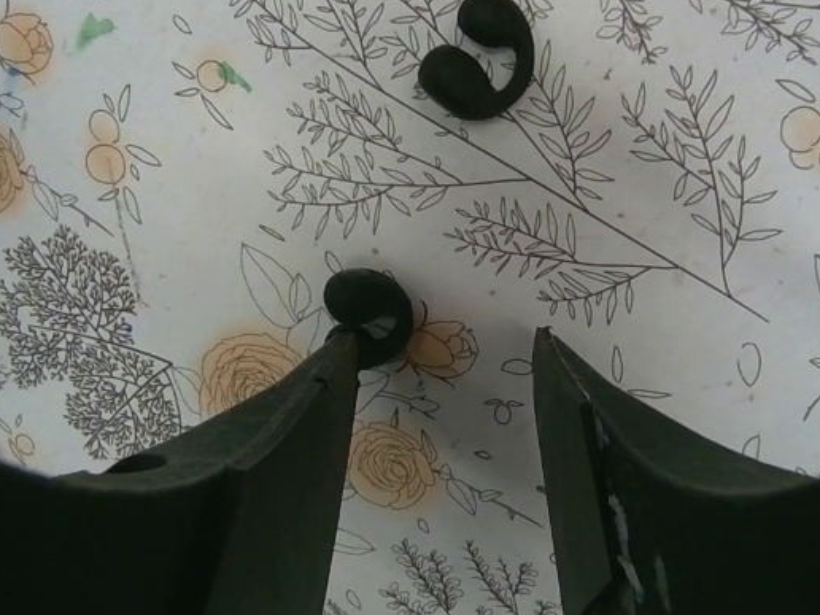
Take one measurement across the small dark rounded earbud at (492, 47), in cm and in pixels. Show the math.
True size: about 2.6 cm
Edges: (450, 110), (519, 9)
Size in the image = sqrt((519 - 450)^2 + (110 - 9)^2) = 122 px
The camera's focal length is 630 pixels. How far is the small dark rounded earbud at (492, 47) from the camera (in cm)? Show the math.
Depth = focal length * true size / size in the image = 630 * 2.6 / 122 = 13.4 cm
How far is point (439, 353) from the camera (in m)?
0.16
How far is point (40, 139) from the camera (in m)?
0.17
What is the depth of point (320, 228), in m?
0.16
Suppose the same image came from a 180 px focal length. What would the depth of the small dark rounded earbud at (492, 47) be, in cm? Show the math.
Depth = focal length * true size / size in the image = 180 * 2.6 / 122 = 3.8 cm
